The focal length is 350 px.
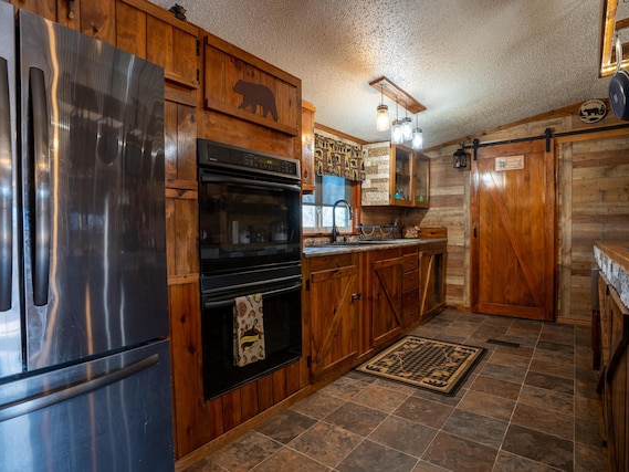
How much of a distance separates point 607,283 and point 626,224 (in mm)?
2774

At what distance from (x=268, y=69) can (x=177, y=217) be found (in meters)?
1.10

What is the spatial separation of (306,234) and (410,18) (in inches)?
78.9

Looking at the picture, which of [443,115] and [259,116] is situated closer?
[259,116]

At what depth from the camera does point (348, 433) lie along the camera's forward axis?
6.49ft

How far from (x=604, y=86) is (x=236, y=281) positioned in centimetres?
402

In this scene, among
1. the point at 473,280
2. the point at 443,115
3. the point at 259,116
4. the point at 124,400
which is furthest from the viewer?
the point at 473,280

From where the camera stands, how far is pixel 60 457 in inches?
41.9

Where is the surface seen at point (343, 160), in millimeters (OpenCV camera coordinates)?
(317, -828, 3874)

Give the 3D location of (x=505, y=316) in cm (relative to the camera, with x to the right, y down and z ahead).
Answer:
(238, 101, 437)

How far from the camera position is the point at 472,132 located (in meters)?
4.42

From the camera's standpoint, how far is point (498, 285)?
442 cm

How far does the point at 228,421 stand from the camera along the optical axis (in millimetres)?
1884

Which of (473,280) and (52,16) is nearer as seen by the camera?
(52,16)

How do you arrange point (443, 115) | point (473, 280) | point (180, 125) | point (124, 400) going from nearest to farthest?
point (124, 400) < point (180, 125) < point (443, 115) < point (473, 280)

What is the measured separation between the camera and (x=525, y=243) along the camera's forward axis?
4222mm

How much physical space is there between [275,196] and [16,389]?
4.83 feet

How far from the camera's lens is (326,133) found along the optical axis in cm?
371

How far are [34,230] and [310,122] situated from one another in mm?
2104

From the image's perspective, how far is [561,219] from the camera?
4072mm

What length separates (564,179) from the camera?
404 centimetres

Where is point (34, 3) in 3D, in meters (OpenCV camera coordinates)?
(-0.96, -0.80, 1.22)

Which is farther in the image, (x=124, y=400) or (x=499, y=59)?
(x=499, y=59)
